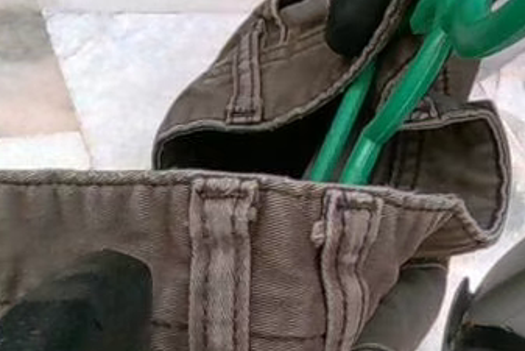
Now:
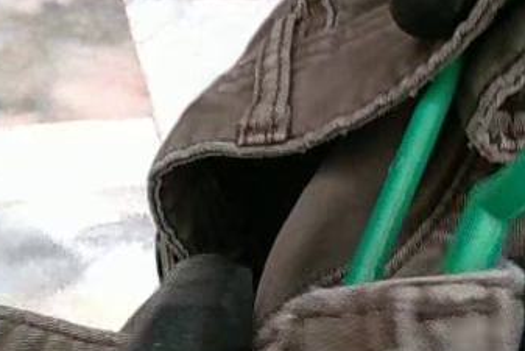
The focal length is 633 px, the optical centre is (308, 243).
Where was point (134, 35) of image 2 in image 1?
[56, 50]
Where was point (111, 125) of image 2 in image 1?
[36, 141]
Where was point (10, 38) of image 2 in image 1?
out of view
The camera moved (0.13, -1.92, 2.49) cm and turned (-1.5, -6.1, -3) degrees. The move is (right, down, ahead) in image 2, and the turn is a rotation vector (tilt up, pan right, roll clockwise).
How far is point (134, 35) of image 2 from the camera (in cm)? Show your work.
In image 1: (56, 50)
Lens distortion: small
With the camera's turn undone = (56, 50) rotated by (1.5, 6.1, 3) degrees = (140, 28)
Disparity in y = 28 − 35 = -7 px, too small to triangulate
Depth ≈ 95.8 cm
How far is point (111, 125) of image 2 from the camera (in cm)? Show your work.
In image 1: (36, 141)
Lens distortion: small
With the camera's turn undone = (36, 141) rotated by (1.5, 6.1, 3) degrees = (117, 116)
Disparity in y = 116 − 125 = -9 px, too small to triangulate
Depth ≈ 89.5 cm
